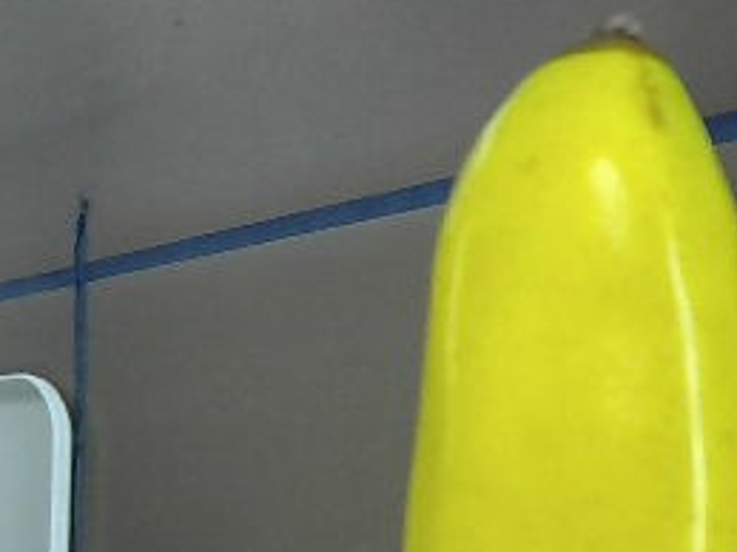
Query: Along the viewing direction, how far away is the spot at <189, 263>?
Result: approximately 0.622 meters
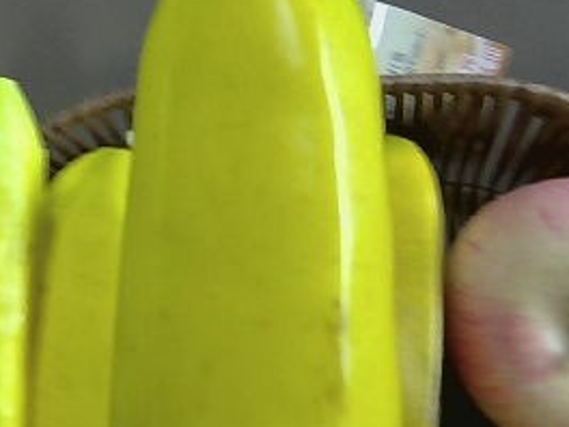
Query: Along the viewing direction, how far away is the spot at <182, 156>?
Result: approximately 0.137 meters
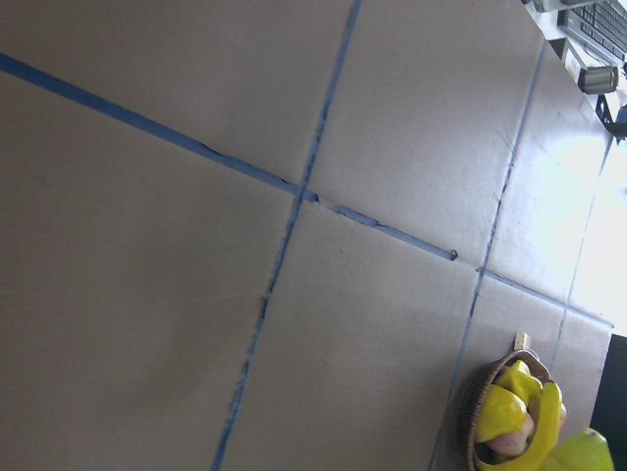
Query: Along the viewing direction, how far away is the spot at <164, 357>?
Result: approximately 0.370 meters
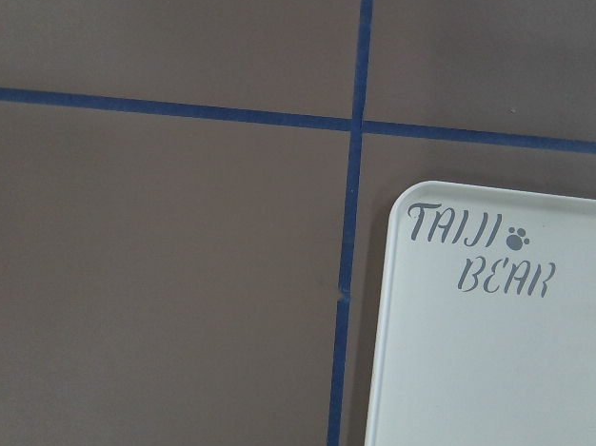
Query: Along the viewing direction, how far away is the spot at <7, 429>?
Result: approximately 0.341 meters
